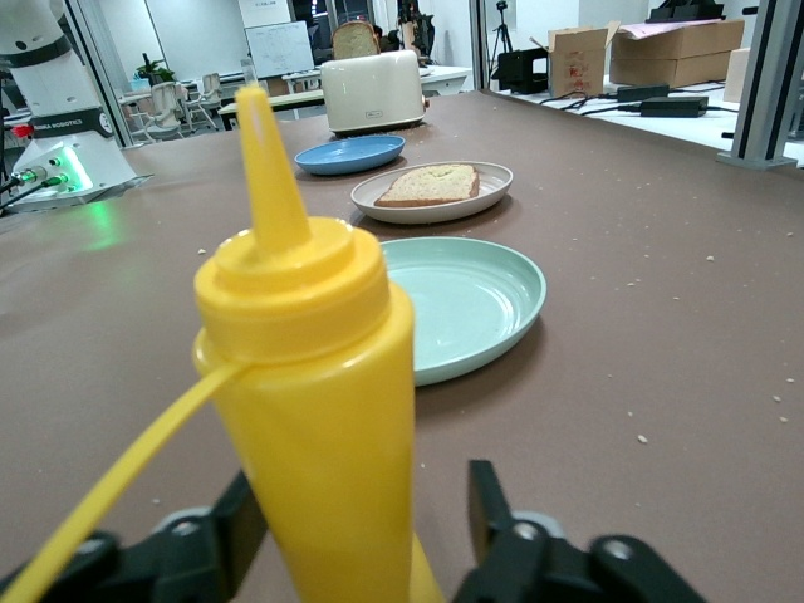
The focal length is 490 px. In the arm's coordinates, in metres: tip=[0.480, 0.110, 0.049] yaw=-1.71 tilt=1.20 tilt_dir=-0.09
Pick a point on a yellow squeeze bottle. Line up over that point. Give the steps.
Yellow squeeze bottle: at (299, 304)
Spot straight below the gripper: (397, 578)
Error right in the image ≈ 0.003 m
Error up in the image ≈ -0.039 m (measured parallel to the ground, though from here the point appears above the landing spot)
Image right, in the arm's axes = (cos(yaw), sin(yaw)) = (cos(-1.71), sin(-1.71)) = (-0.139, -0.990)
Image up, in the arm's axes = (-sin(yaw), cos(yaw)) = (0.990, -0.139)
Move = error right * image right + error up * image up = 0.003 * (-0.139, -0.990) + (-0.039) * (0.990, -0.139) = (-0.039, 0.002) m
Goal = tip + move = (0.480, 0.110) + (-0.039, 0.002) = (0.441, 0.112) m
Length of the move = sqrt((-0.039)^2 + 0.002^2) = 0.039 m
Already lined up (within 0.02 m)? 0.039 >= 0.02, so no
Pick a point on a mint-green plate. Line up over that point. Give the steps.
Mint-green plate: at (479, 294)
Spot straight below the gripper: (397, 578)
Error right in the image ≈ 0.064 m
Error up in the image ≈ 0.215 m
Image right, in the arm's axes = (cos(yaw), sin(yaw)) = (cos(-1.71), sin(-1.71)) = (-0.139, -0.990)
Image up, in the arm's axes = (-sin(yaw), cos(yaw)) = (0.990, -0.139)
Move = error right * image right + error up * image up = 0.064 * (-0.139, -0.990) + 0.215 * (0.990, -0.139) = (0.204, -0.093) m
Goal = tip + move = (0.480, 0.110) + (0.204, -0.093) = (0.684, 0.017) m
Length of the move = sqrt(0.204^2 + (-0.093)^2) = 0.224 m
Already lined up (within 0.02 m)? 0.224 >= 0.02, so no
